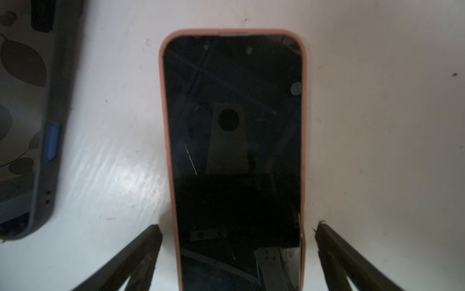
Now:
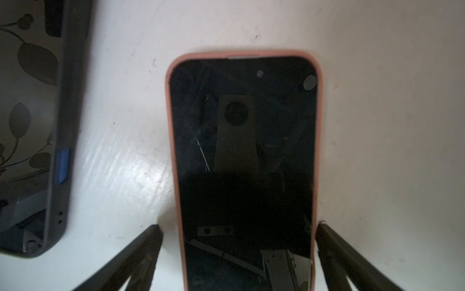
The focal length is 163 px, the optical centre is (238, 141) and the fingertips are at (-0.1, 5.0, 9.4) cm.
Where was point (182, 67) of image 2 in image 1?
[175, 52]
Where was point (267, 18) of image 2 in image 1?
[255, 2]
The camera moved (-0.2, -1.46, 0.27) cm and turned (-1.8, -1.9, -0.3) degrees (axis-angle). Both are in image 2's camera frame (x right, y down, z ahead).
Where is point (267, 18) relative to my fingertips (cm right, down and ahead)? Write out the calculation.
Match in image 1: (255, 2)
Lens distortion: small
Without the rotation = (255, 2) rotated by (1.8, 1.9, 0.3) degrees = (262, -8)
Disparity in y = -8 - 18 = -26 px
Pixels from centre = -8 - 141 = -149 px
Depth = (focal length * move down - pixels from centre * move ahead) / disparity = (163 * (-1.46) - (-149) * 0.27) / (-26) = (-237.98 - (-40.23)) / (-26) = -197.75 / (-26) = 7.6 cm
Right of the camera: about 1.3 cm
Down from the camera: about -5.4 cm
From the fingertips = (right, down, depth) - fingertips = (1.3, -5.4, 7.6) - (-0.1, 5.0, 9.4) = (1.4, -10.4, -1.8) cm
If I closed now, would that point be between the fingertips? no
